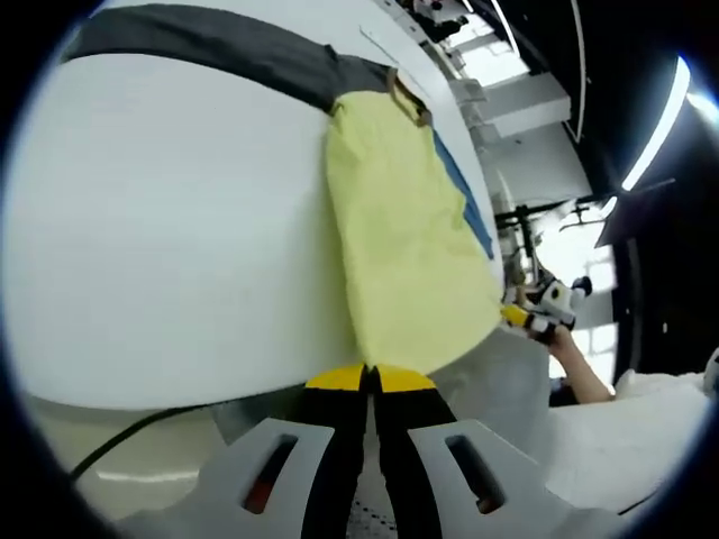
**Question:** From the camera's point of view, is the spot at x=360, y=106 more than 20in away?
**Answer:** No

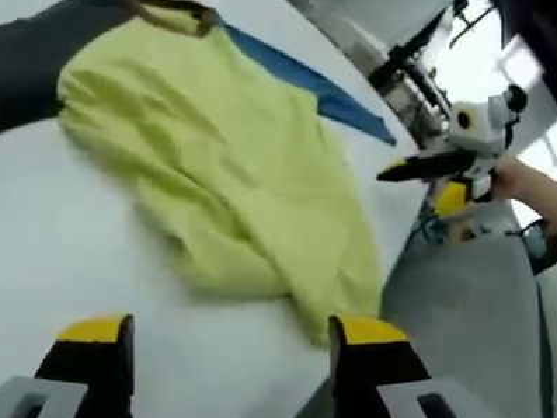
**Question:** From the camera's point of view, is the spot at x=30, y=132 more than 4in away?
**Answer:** Yes

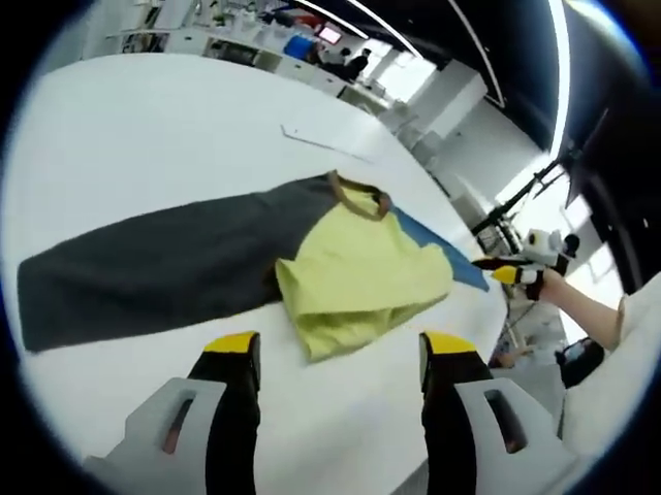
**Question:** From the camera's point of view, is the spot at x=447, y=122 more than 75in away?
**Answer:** Yes

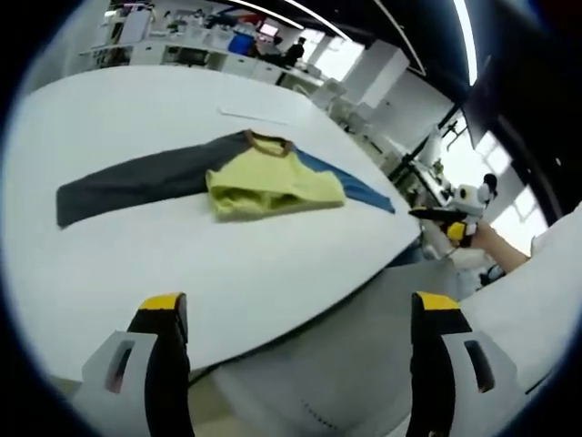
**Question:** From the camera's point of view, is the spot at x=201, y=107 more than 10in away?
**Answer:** Yes

